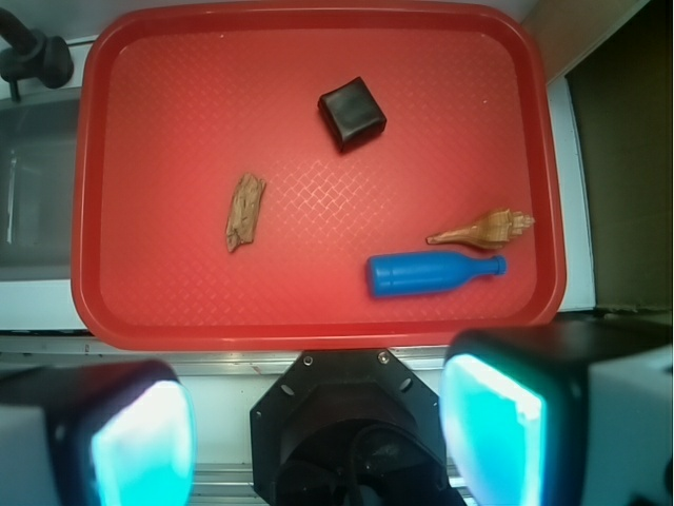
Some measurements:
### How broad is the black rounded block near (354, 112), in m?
0.042 m

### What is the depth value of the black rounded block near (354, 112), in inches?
10.8 in

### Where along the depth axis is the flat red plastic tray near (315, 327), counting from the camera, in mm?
280 mm

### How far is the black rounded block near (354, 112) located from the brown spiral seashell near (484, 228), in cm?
14.0 cm

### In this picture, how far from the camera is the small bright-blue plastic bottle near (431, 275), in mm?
266 mm

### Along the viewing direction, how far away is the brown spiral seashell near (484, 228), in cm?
27.6 cm

